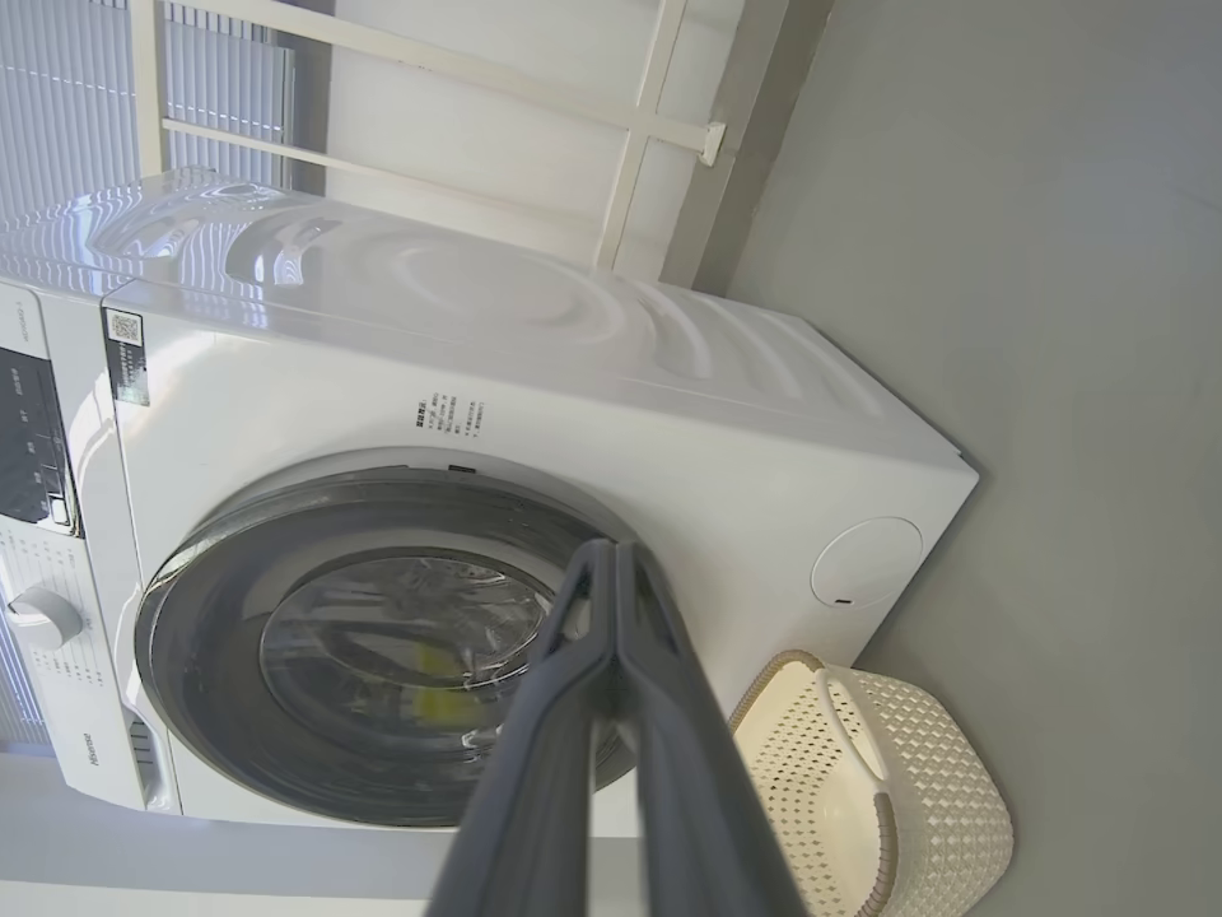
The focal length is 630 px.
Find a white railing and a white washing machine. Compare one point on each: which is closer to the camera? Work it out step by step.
White railing: pixel (485, 78), depth ~ 93.7 cm
White washing machine: pixel (316, 412), depth ~ 41.7 cm
Depths: 41.7 < 93.7
Answer: white washing machine
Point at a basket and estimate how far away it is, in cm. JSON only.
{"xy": [886, 813], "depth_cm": 39.9}
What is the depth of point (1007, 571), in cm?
49.5
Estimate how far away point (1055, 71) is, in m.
0.52
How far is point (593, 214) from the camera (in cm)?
109.0
